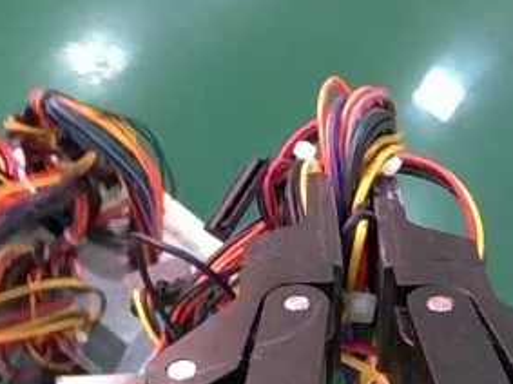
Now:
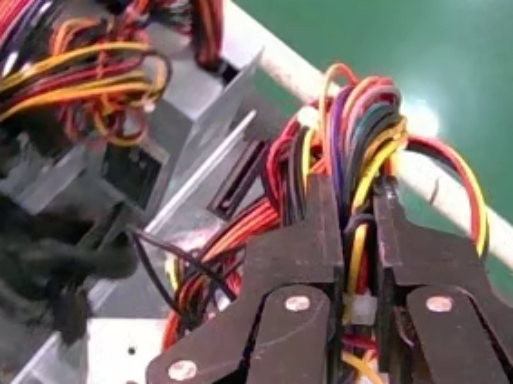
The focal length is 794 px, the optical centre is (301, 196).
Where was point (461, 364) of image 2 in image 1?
on the gripper
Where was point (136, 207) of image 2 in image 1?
out of view
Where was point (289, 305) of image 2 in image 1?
on the gripper
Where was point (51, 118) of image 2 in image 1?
out of view
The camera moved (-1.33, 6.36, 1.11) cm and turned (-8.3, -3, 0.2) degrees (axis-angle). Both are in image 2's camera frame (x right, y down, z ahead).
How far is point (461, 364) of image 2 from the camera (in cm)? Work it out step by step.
In image 1: it moves with the camera, so can't triangulate
Depth ≈ 10.2 cm
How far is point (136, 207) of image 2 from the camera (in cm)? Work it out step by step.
In image 1: out of view, so can't triangulate
Depth ≈ 57.1 cm
